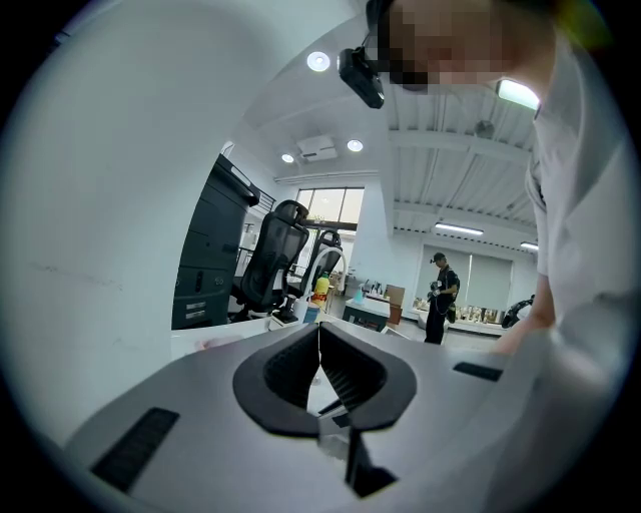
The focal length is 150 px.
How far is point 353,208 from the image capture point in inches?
217.20

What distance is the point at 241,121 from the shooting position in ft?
12.080

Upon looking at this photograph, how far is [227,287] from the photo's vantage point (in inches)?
26.54

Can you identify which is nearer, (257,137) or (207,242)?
(207,242)

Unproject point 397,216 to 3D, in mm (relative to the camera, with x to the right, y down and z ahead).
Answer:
(2178, -1009, 3866)

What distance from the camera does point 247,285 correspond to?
2.971 feet

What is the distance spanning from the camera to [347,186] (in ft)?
18.891

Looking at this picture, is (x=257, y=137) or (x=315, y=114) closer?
(x=315, y=114)

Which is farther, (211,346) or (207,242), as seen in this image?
(207,242)

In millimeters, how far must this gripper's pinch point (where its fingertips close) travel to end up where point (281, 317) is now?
382

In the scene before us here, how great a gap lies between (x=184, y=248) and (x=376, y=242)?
5.062 meters

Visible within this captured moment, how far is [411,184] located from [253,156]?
18.505 feet

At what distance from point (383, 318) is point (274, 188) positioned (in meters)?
6.894

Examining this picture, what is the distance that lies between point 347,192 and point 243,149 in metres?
4.331

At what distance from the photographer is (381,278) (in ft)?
15.182

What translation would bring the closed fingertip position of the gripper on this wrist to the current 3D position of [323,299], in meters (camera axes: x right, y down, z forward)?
(0.011, 0.156, 0.557)

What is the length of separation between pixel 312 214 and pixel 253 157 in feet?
11.033

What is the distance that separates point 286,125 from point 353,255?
4758mm

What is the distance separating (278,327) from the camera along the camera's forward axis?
42.9 centimetres

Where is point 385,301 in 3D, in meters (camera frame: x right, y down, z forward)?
(1.043, 0.757, 2.204)

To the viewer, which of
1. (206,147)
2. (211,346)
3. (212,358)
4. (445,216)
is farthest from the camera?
(445,216)

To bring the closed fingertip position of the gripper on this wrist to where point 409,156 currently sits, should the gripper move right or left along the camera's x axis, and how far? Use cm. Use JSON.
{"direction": "right", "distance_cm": 135.8}

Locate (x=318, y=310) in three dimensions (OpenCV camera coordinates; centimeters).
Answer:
(0.1, 23.0, 58.4)

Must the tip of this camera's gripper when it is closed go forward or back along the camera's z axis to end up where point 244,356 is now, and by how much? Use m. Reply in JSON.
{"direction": "back", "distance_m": 0.050}

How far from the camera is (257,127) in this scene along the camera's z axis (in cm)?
394.8

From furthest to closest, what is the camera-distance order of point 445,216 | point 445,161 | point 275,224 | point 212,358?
point 445,216
point 445,161
point 275,224
point 212,358

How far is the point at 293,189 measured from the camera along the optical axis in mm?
6551
